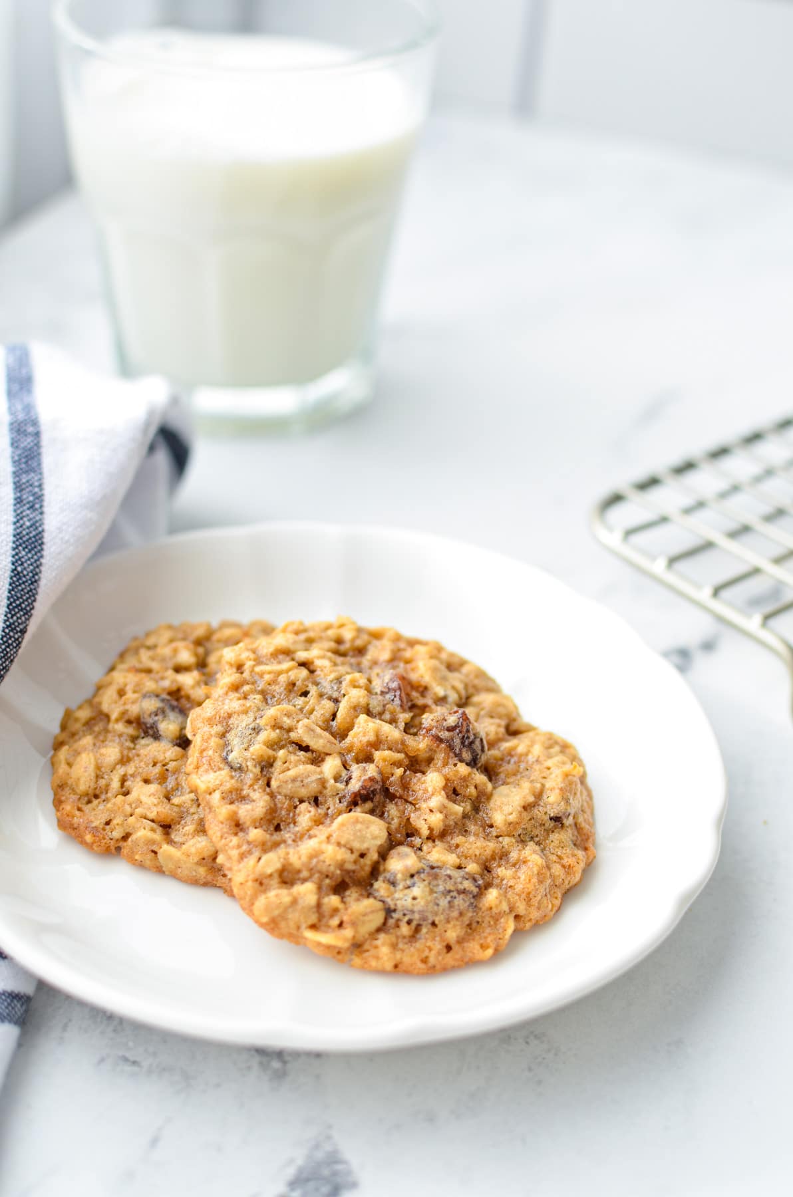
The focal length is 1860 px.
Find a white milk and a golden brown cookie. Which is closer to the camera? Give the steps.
White milk: at (241, 200), depth ≈ 41.2 cm
Golden brown cookie: at (384, 798), depth ≈ 31.8 cm
Comparison: 31.8 < 41.2
Closer: golden brown cookie
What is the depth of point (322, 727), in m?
0.326
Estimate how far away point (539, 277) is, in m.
0.557
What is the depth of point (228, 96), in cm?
40.7
